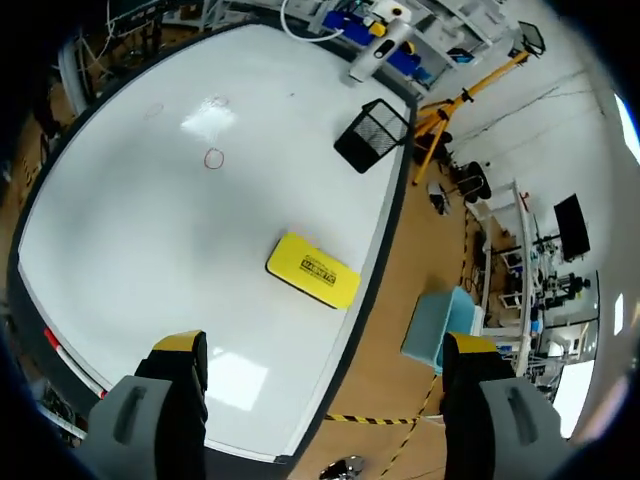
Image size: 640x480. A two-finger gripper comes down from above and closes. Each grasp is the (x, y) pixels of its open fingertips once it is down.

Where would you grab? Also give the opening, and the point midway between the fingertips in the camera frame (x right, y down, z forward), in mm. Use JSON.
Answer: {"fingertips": [[281, 294], [337, 258]], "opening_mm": 87, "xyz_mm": [-16, 37, 253]}

